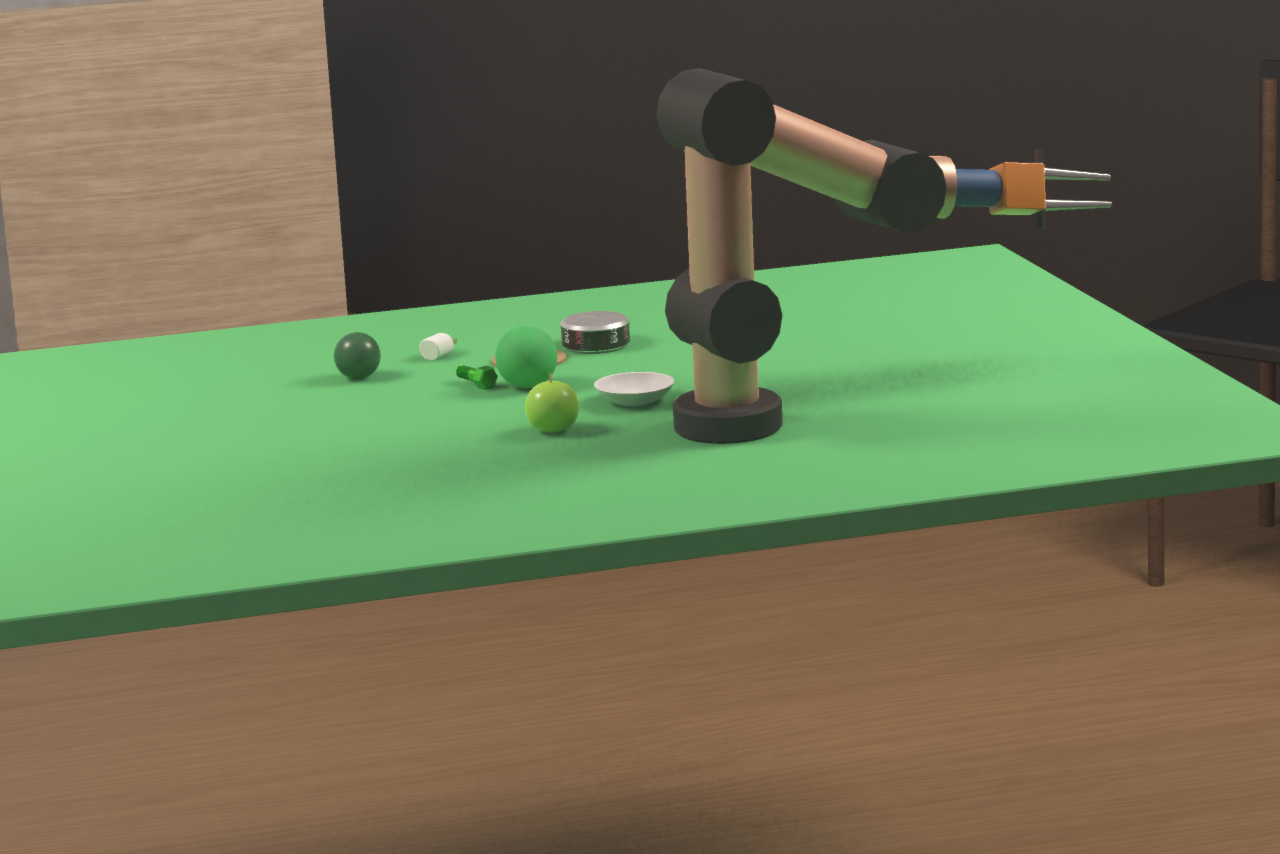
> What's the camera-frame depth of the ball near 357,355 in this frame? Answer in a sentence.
Relative to the camera, the ball near 357,355 sits at a depth of 3.69 m.
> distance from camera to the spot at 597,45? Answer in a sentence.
The spot at 597,45 sits 6.74 m from the camera.
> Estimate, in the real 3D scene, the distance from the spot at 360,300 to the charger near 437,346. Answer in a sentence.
The vector from the spot at 360,300 to the charger near 437,346 has a length of 3.69 m.
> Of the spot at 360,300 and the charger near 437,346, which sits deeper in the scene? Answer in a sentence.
Of the spot at 360,300 and the charger near 437,346, the more remote from the camera is the spot at 360,300.
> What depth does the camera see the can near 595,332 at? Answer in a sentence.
In this image, the depth of the can near 595,332 is roughly 3.77 m.
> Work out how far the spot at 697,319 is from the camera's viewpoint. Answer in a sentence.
The distance between the camera and the spot at 697,319 comes out to 3.36 m.
